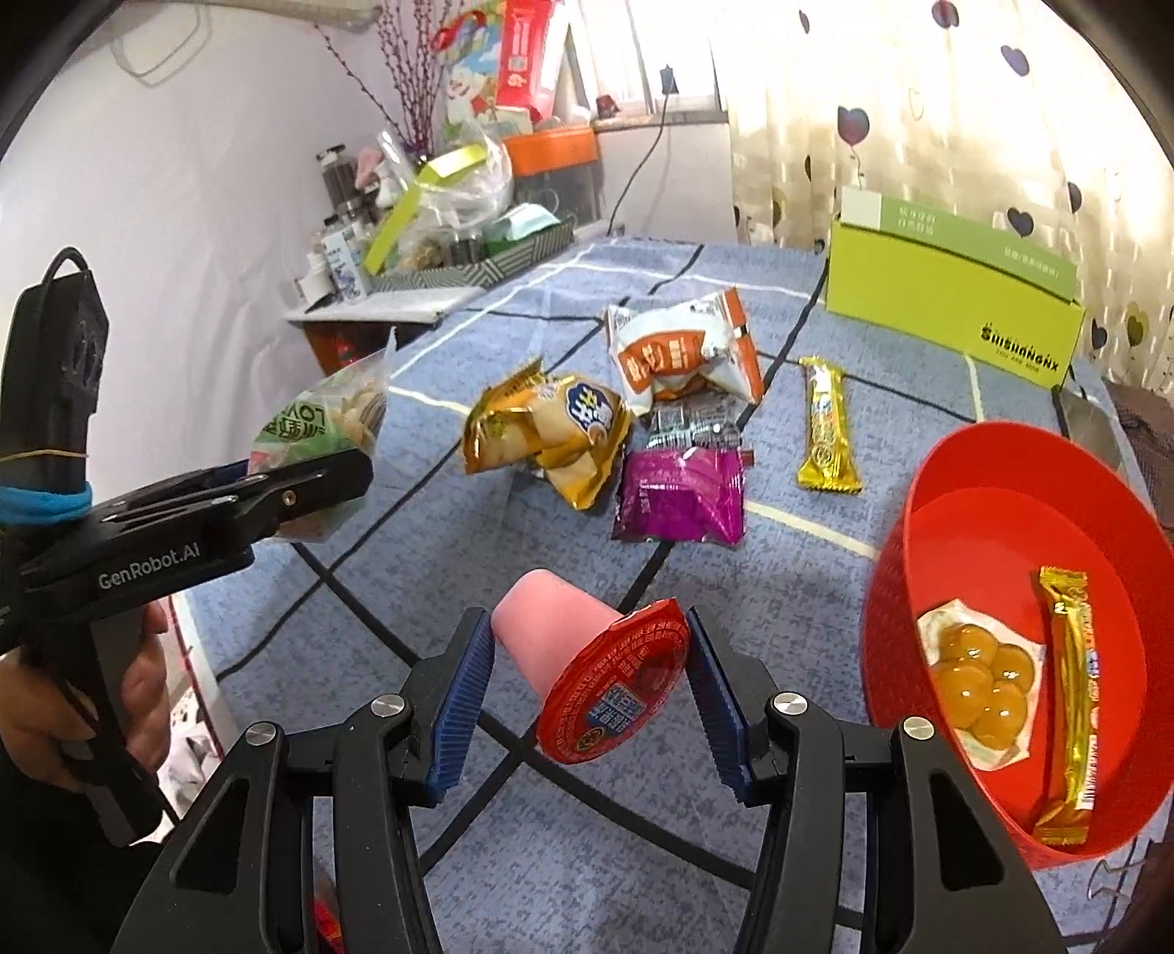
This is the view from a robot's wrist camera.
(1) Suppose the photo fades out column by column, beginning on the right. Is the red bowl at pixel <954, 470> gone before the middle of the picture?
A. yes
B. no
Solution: A
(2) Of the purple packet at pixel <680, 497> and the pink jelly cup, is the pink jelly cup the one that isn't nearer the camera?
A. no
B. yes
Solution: A
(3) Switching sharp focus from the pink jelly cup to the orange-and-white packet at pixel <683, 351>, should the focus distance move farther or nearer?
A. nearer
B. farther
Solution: B
